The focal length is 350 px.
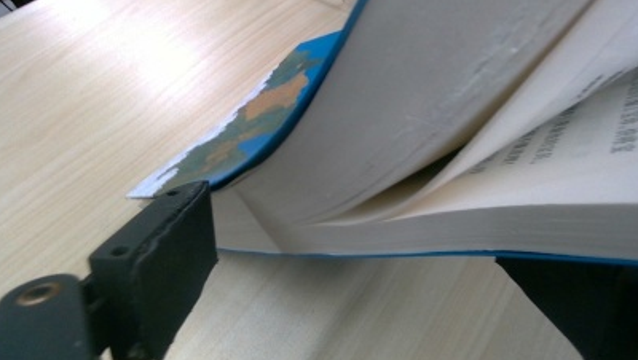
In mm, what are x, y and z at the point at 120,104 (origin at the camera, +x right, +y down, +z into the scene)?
(-162, -62, 281)

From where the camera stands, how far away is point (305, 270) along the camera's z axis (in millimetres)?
204

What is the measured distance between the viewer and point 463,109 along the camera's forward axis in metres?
0.073

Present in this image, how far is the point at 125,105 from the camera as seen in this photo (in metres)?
0.279

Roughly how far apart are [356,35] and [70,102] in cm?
30.2

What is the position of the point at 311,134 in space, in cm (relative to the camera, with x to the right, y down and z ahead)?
(-0.2, -1.2, 9.5)

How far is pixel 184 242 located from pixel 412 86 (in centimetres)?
6.0

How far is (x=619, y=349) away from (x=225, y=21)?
35.7 centimetres

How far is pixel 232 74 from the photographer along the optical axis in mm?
292

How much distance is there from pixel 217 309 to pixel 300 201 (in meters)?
0.114

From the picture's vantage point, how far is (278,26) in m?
0.324

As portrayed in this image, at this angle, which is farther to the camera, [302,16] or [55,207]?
[302,16]

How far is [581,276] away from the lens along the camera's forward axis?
0.066m

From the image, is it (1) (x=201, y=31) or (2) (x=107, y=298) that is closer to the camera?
(2) (x=107, y=298)

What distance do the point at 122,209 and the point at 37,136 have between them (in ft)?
0.356

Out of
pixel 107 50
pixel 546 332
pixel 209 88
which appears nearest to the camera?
pixel 546 332

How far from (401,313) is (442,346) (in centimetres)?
2.6

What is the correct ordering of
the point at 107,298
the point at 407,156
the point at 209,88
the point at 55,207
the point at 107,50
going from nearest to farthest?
the point at 107,298
the point at 407,156
the point at 55,207
the point at 209,88
the point at 107,50

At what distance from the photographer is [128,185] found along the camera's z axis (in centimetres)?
23.9

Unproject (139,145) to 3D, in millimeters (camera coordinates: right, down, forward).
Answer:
(-133, -26, 257)

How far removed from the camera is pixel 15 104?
0.286 metres

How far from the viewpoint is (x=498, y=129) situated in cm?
7.3

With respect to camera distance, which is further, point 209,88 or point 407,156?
point 209,88
